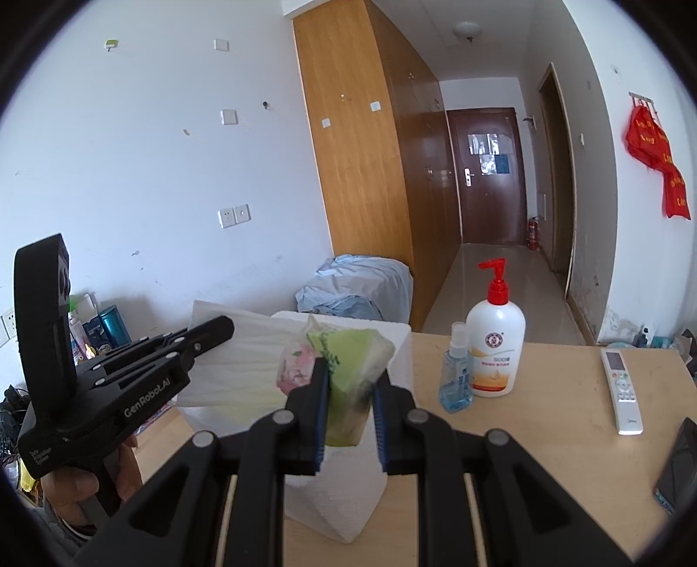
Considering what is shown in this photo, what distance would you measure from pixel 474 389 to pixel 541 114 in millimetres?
3111

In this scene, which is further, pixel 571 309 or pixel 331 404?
pixel 571 309

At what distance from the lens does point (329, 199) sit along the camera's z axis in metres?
1.738

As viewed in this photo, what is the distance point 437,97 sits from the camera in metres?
2.531

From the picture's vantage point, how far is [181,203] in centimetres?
91.1

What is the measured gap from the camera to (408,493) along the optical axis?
9.05 inches

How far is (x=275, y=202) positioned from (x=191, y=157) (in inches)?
22.24

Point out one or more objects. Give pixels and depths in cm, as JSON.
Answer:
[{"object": "soft tissue pack", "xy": [344, 353], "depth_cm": 10.9}, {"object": "tabletop", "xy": [544, 419], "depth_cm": 25.9}]

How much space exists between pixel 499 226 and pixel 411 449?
160.13 inches

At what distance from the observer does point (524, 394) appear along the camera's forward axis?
311 mm

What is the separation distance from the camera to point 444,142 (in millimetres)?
2710

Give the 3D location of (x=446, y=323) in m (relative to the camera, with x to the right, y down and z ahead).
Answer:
(0.720, 0.195, 1.884)

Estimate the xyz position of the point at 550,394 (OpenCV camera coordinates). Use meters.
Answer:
(0.296, 0.143, 0.292)

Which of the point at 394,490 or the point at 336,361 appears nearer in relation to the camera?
the point at 336,361

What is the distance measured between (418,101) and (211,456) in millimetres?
2474

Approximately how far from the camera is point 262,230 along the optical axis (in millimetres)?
1326

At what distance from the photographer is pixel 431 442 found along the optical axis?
2.62 inches

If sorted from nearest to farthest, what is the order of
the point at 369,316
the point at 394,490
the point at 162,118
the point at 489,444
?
the point at 489,444 < the point at 394,490 < the point at 162,118 < the point at 369,316
